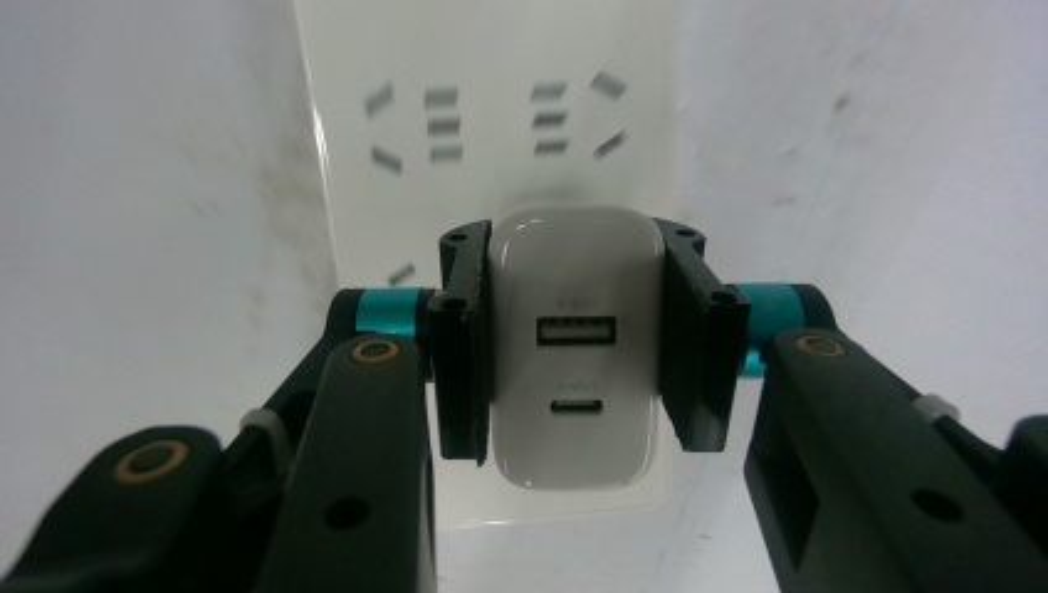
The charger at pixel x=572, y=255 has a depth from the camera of 8.9cm.
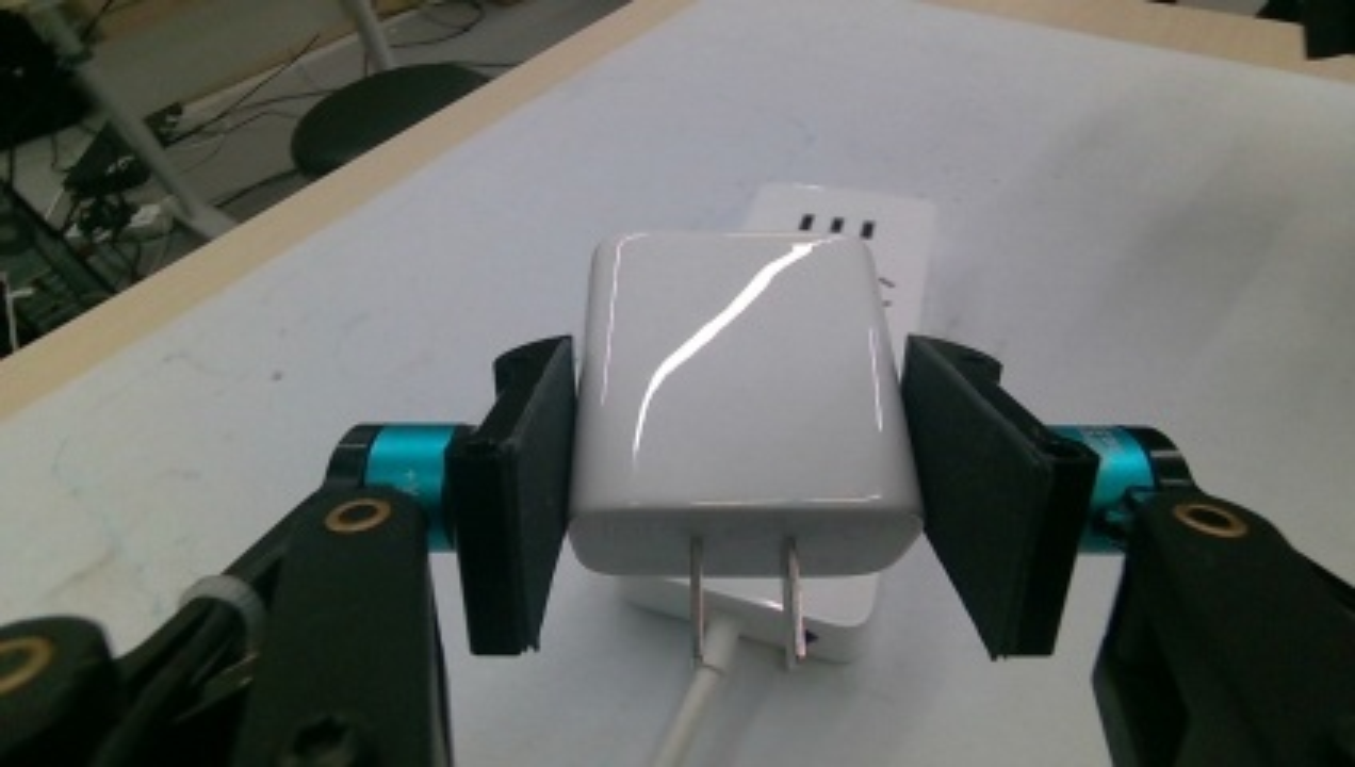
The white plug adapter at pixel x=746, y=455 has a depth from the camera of 8.1cm.
